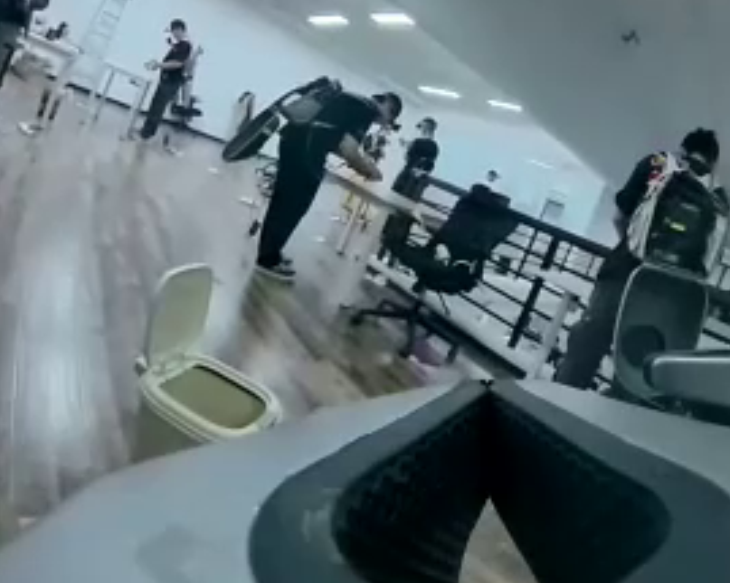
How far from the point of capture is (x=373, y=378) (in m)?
2.061

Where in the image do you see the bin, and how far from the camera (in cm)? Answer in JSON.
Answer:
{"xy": [194, 389], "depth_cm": 97.6}

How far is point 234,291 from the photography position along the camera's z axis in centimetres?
238.2

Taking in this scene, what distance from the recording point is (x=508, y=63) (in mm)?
3441

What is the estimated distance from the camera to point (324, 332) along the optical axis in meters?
2.348

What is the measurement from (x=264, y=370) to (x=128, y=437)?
0.675 metres

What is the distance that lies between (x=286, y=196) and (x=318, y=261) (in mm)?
976

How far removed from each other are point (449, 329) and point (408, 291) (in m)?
0.665

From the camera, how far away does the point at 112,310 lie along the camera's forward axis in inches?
67.20

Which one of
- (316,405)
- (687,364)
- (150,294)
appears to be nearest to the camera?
(687,364)

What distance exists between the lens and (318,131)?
241.3 centimetres

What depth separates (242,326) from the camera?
2068 millimetres

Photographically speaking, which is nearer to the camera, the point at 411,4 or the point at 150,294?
the point at 150,294

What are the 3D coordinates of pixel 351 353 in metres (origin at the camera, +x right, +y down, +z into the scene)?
(-0.073, 0.323, 2.210)

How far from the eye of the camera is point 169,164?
14.806 feet

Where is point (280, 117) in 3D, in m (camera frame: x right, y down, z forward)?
(-0.569, -1.061, 2.481)

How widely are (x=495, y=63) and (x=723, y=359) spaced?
3985 mm

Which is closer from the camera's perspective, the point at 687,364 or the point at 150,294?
the point at 687,364
